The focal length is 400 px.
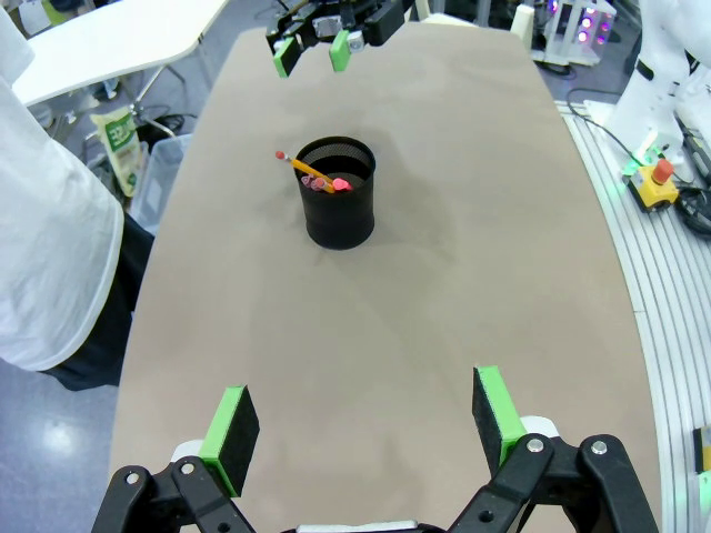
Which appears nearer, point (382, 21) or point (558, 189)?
point (382, 21)

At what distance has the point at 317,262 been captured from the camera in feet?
1.50

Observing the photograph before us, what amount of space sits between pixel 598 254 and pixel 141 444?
579mm

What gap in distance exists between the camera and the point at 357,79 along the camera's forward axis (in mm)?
623

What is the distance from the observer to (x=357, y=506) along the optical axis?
331mm

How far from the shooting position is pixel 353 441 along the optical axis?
0.36 m

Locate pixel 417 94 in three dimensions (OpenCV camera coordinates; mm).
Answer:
(97, -293, 599)

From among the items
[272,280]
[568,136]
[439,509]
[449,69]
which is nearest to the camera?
[439,509]

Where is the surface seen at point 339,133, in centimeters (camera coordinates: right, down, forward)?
(-2.5, -20.7, 55.7)

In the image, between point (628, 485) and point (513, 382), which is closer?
point (628, 485)

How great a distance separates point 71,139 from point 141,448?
2660 mm

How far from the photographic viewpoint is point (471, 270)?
17.53 inches

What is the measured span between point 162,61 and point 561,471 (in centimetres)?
95.7

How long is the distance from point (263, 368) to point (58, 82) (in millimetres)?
982

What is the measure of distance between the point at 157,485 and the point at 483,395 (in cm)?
10.5

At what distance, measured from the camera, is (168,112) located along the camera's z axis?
77.51 inches

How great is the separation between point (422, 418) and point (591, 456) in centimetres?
29.8

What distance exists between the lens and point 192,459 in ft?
0.33

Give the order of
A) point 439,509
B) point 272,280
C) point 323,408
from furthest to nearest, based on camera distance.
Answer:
point 272,280 → point 323,408 → point 439,509

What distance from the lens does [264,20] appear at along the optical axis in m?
2.47

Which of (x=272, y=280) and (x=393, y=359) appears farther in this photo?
(x=272, y=280)

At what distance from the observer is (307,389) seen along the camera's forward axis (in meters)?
0.39

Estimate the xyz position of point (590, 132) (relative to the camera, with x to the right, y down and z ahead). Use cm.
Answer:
(51.0, -31.6, 73.9)
